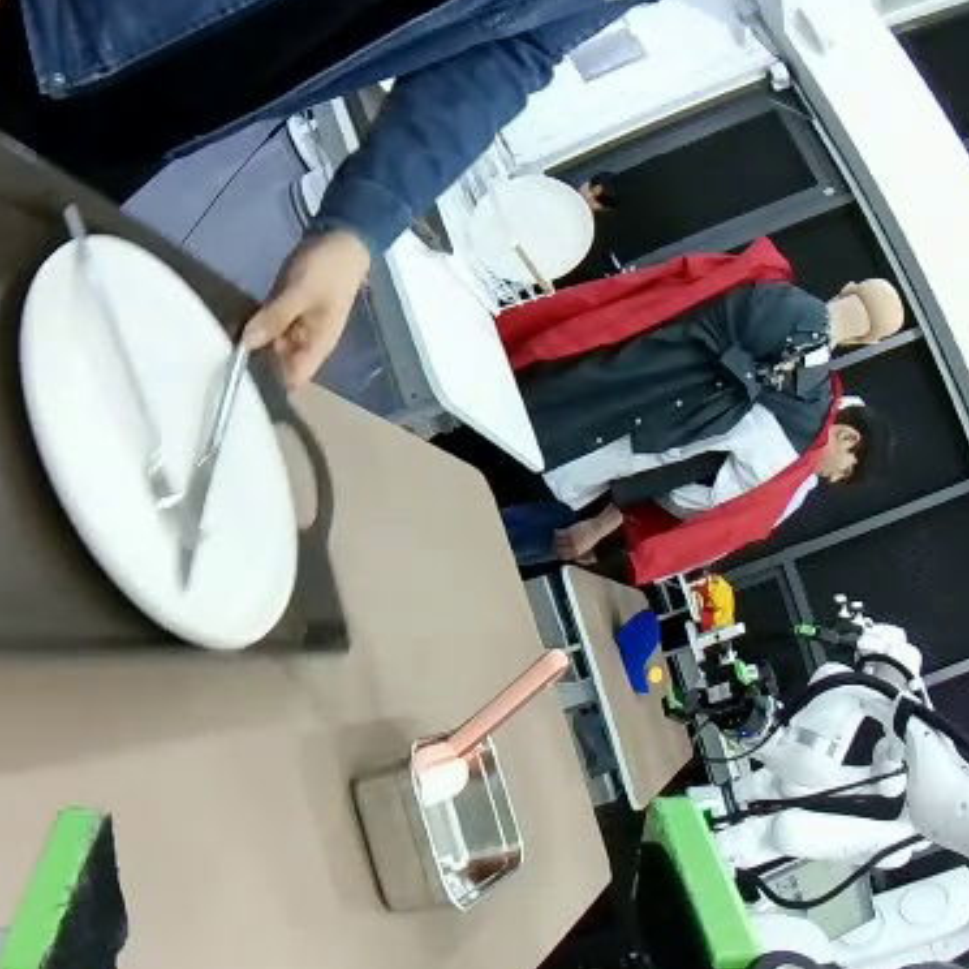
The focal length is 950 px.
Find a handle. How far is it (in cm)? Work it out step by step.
Location: (553, 665)
Edges: (457, 747), (565, 653)
Apparent size = sqrt((565 - 457)^2 + (747 - 653)^2) = 143 px
Physical size ≈ 10.6 cm
Depth = focal length * physical size / apparent size = 950 * 10.6 / 143 = 70.4 cm
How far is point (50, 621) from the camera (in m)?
0.43
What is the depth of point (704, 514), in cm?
199.1
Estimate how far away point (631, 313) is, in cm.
201.6
